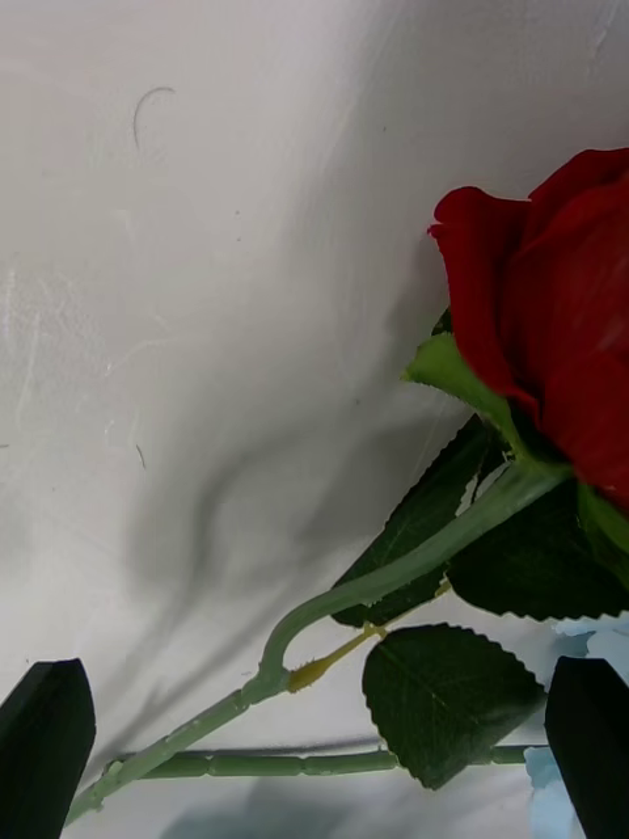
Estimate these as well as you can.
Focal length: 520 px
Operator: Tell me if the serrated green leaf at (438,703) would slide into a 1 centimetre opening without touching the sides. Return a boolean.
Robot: false
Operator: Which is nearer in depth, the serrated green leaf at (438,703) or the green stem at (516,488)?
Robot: the green stem
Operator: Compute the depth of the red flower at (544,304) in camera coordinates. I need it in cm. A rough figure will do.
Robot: about 7 centimetres
